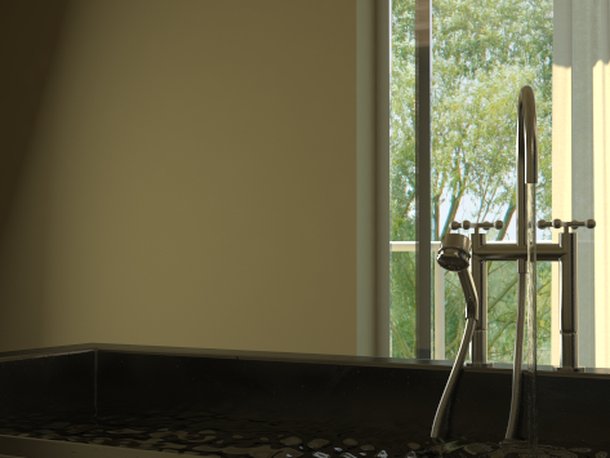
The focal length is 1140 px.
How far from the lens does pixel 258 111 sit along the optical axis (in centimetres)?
486

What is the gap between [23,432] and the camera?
197 centimetres

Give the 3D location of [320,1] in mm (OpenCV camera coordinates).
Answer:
(65, -935, 4705)

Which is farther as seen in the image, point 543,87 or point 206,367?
point 543,87

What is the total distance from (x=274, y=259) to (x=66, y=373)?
2.54m

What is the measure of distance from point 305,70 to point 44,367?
8.88ft

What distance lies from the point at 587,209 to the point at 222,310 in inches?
66.4

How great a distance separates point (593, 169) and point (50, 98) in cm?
271

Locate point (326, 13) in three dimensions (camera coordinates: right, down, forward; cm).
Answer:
(9, -88, 469)

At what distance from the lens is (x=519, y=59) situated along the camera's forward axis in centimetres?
441

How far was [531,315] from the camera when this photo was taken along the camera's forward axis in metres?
1.67

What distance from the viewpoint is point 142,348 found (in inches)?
91.4

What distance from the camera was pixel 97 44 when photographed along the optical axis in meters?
5.35

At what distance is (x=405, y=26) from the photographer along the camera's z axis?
15.4 ft

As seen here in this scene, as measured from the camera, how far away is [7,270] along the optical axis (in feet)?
18.5

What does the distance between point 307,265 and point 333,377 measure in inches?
105

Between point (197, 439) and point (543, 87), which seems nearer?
point (197, 439)

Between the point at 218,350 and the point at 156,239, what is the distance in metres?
2.91

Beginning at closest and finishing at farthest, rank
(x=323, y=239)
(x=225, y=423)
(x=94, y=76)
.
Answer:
(x=225, y=423) < (x=323, y=239) < (x=94, y=76)

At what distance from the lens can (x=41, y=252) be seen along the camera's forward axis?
217 inches

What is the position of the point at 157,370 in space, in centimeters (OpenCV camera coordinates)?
(-29, 28, 228)

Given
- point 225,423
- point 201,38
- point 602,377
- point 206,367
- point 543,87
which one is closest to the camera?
point 602,377

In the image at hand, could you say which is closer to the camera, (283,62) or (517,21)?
(517,21)
